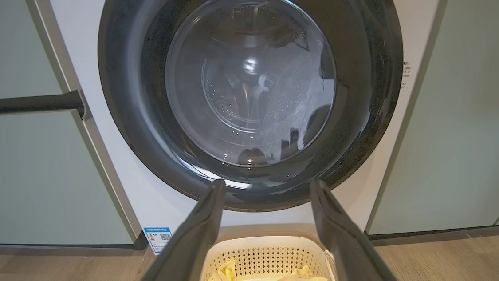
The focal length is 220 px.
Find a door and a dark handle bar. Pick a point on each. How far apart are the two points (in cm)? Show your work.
Door: at (367, 133), depth: about 38.0 cm
Dark handle bar: at (35, 103), depth: about 37.2 cm
Difference across the image: about 59.7 cm
Depth difference = 38.0 - 37.2 = 0.8 cm
Distance = sqrt(difference across the image^2 + depth difference^2) = sqrt(59.7^2 + 0.8^2) = 59.7 cm
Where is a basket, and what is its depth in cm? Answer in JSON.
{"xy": [269, 255], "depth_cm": 55.3}
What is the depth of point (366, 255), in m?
0.065
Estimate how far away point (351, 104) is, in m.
0.370
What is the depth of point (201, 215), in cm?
7.9
